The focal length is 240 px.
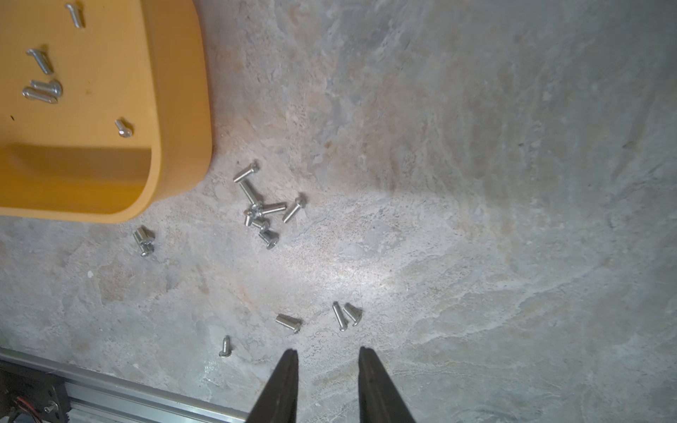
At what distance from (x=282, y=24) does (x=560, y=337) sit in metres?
0.29

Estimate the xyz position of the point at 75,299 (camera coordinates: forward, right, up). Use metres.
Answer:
(0.275, -0.294, -0.082)

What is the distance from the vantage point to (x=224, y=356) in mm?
238

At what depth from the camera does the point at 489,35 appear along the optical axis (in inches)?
5.57

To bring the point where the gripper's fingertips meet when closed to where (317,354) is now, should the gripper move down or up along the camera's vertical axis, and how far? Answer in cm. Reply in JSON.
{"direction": "down", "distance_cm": 6.5}

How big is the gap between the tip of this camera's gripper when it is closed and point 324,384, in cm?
16.8

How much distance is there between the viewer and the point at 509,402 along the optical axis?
7.85 inches

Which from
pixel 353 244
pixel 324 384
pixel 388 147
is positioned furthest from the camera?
pixel 324 384

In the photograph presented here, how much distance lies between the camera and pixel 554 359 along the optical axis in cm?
18.3

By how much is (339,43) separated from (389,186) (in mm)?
96

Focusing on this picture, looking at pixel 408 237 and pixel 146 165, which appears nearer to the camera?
pixel 408 237

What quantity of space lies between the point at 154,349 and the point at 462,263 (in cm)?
33.0

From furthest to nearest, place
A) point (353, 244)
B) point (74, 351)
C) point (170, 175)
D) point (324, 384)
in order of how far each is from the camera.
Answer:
point (74, 351), point (324, 384), point (353, 244), point (170, 175)

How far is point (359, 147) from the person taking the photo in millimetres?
172

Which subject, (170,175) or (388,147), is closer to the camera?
(170,175)

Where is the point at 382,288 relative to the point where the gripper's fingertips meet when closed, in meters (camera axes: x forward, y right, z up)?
(0.101, 0.044, 0.001)

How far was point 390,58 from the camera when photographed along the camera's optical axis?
0.15 meters

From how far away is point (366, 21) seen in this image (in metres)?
0.15

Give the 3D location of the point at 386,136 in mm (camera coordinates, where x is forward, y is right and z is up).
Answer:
(167, 41, 57)

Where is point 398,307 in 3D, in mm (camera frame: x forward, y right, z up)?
(197, 58, -65)

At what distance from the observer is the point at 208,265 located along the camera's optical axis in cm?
22.5

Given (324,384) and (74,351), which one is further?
(74,351)

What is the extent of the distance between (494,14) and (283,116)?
0.465 ft

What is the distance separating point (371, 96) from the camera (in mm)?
162

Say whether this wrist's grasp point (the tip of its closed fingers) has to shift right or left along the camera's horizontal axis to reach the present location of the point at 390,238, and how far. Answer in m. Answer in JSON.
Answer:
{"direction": "right", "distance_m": 0.047}

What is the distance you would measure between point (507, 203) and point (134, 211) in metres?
0.24

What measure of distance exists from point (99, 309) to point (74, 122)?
0.19 metres
